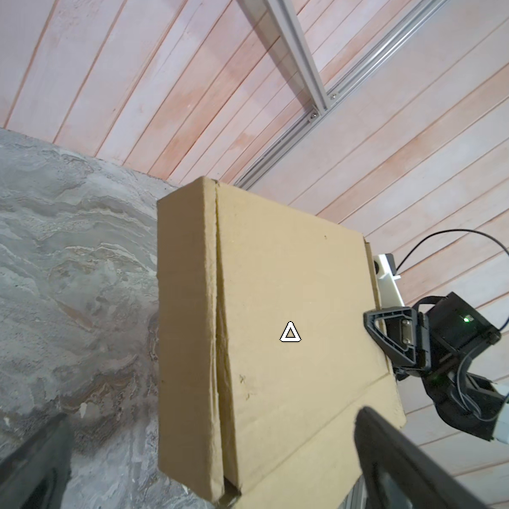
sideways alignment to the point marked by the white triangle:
Right by 5.8 cm.
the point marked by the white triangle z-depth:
20.4 cm.
